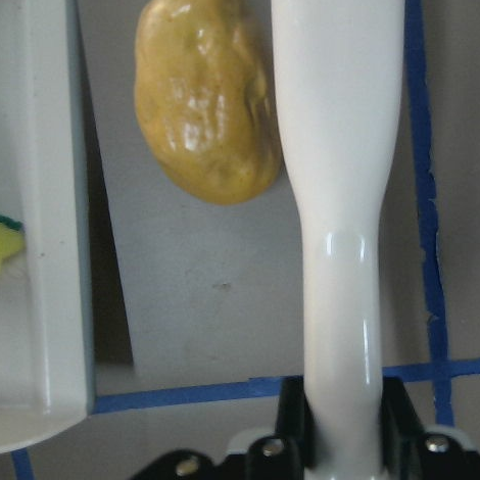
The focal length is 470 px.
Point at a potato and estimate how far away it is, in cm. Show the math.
Location: (203, 101)
Edges: (135, 106), (268, 85)
Span in pixels = sqrt((268 - 135)^2 + (106 - 85)^2) = 135 px
Actual span: about 5.4 cm
Distance = focal length * actual span / span in pixels = 470 * 5.4 / 135 = 18.8 cm
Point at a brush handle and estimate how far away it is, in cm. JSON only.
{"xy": [337, 38], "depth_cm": 14.6}
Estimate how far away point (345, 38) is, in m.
0.147
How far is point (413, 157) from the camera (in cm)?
23.2
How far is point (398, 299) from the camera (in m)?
0.244
